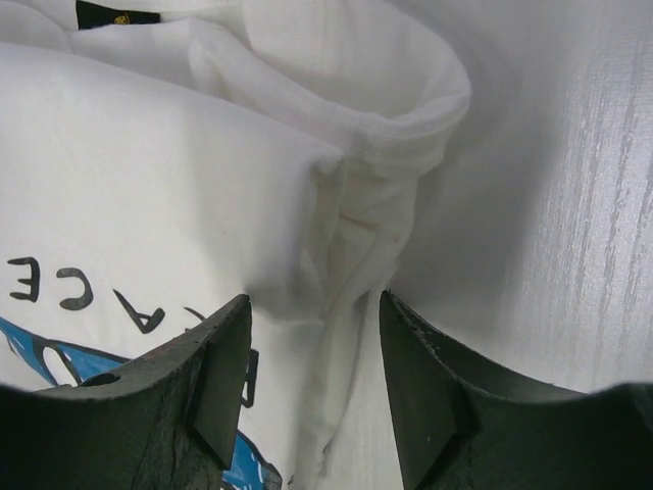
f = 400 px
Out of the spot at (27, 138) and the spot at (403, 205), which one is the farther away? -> the spot at (27, 138)
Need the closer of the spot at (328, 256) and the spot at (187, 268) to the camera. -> the spot at (328, 256)
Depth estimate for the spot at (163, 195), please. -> 0.147 meters
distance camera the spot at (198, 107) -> 0.128 meters
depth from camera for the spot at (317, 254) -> 0.135 meters
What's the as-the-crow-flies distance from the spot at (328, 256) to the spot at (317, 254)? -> 0.005 meters
